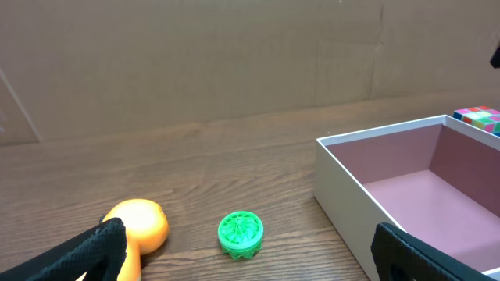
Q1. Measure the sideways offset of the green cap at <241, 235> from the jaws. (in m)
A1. I need to move sideways to line up with the green cap at <241, 235>, and the move is 0.011 meters left.

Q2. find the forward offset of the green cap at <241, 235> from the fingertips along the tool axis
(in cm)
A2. The fingertips would draw even with the green cap at <241, 235> after a forward move of 13.1 centimeters.

